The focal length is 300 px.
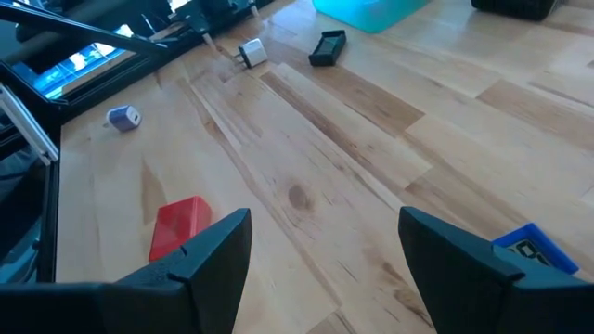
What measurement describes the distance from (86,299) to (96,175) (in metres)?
0.453

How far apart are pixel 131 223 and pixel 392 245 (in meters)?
0.277

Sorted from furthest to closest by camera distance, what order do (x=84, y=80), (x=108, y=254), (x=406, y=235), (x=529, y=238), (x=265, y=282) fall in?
(x=84, y=80), (x=108, y=254), (x=265, y=282), (x=529, y=238), (x=406, y=235)

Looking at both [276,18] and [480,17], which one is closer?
[480,17]

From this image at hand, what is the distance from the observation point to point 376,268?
22.3cm

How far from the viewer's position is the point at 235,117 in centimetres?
39.6

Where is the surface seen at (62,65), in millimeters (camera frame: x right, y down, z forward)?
(-597, -255, 738)

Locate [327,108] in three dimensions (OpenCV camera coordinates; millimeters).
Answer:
(29, -70, 353)

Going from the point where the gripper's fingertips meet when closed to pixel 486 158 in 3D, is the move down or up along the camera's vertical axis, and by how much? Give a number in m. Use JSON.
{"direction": "up", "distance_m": 0.027}

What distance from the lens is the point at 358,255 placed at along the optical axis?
233 mm

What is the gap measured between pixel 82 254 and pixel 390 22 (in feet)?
1.569

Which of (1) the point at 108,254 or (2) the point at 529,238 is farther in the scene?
(1) the point at 108,254

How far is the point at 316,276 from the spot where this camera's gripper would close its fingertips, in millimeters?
141

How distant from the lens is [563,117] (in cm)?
25.5

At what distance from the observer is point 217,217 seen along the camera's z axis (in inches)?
11.77

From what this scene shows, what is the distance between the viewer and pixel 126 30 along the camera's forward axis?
0.822 meters

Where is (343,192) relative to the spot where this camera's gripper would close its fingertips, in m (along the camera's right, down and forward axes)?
(0.027, 0.004, 0.164)

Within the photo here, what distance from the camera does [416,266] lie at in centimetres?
9.4

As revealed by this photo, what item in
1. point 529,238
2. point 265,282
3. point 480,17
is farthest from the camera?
point 480,17

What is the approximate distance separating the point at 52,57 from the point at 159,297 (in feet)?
3.183

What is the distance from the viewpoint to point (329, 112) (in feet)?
1.139

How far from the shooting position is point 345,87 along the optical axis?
0.366 meters

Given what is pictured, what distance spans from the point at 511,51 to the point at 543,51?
0.090ft

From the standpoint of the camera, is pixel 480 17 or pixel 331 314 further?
pixel 480 17

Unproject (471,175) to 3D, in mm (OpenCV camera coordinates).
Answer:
(140, 7, 247)

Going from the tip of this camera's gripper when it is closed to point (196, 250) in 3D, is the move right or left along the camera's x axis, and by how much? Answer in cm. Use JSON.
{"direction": "left", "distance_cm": 3.6}

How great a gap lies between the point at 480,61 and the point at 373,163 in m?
0.176
